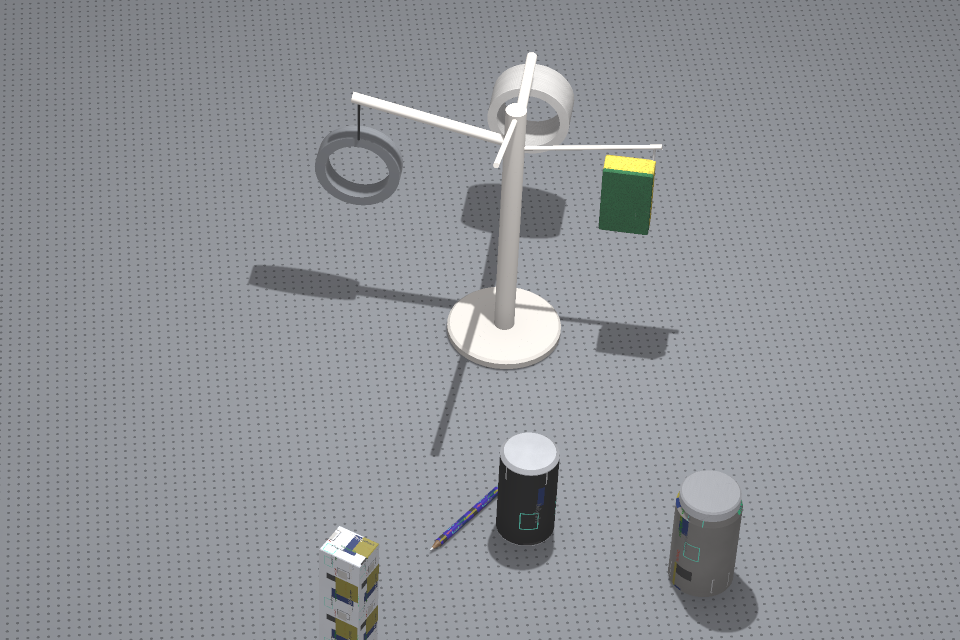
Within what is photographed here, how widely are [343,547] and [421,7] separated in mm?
1197

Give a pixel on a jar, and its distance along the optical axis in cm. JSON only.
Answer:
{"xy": [705, 533], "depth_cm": 325.1}

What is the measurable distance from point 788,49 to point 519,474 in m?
1.008

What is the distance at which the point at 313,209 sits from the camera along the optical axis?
12.419 feet

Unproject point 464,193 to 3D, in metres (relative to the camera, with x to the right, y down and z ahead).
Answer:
(-0.020, -0.161, 3.819)

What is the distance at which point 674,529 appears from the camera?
3289mm

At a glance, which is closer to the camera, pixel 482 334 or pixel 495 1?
pixel 482 334

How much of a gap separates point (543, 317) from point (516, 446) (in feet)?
1.140

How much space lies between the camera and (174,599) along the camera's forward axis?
3298 millimetres

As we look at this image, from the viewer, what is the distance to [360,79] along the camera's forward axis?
13.063 ft

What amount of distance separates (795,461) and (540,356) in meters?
0.333

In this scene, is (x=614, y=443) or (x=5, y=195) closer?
(x=614, y=443)

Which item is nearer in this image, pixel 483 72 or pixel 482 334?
pixel 482 334

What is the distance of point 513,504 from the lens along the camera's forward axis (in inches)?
131.09

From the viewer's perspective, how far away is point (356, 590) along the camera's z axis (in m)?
3.113

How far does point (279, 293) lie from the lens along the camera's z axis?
12.035 ft

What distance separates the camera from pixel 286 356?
11.769ft

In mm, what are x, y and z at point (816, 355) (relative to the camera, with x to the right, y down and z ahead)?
(405, 43, 3622)
